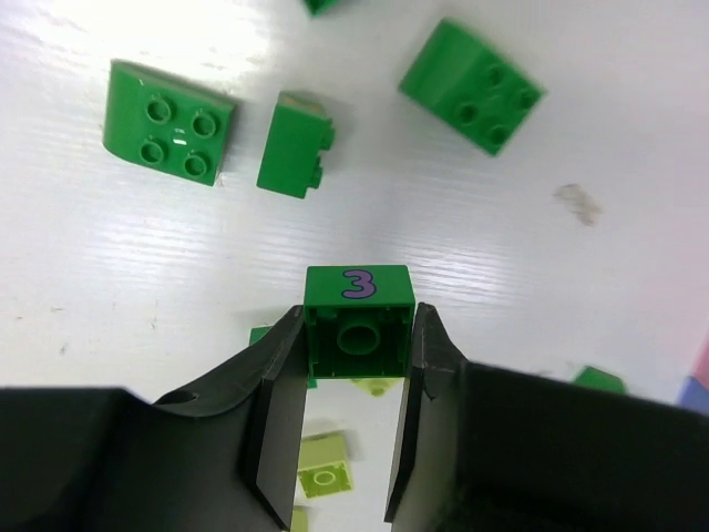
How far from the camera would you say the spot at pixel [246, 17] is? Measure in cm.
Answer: 16.3
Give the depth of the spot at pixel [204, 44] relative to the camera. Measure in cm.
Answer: 16.6
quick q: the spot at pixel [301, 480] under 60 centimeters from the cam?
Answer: yes
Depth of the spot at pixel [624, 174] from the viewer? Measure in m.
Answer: 0.212
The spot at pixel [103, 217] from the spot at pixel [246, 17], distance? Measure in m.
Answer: 0.107
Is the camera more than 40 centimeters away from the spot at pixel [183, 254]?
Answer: no
